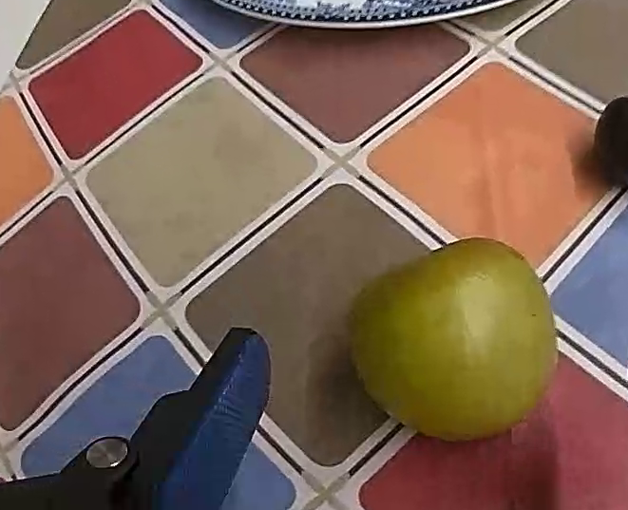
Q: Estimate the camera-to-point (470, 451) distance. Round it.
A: roughly 14 centimeters
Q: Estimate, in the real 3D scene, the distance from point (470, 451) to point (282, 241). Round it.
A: roughly 8 centimeters
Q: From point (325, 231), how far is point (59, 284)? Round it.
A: roughly 9 centimeters
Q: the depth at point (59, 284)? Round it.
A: roughly 19 centimeters
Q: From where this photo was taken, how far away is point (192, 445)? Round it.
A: roughly 9 centimeters
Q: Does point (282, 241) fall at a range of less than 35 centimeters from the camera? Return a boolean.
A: true
